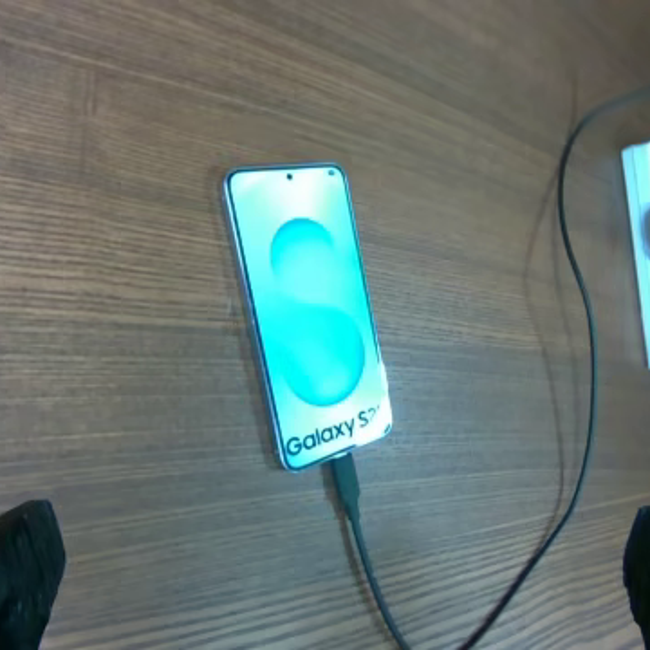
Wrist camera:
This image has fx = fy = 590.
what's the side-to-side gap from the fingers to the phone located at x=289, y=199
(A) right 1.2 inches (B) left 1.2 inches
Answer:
B
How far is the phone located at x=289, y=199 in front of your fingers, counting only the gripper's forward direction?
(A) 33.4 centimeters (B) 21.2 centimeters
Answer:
B
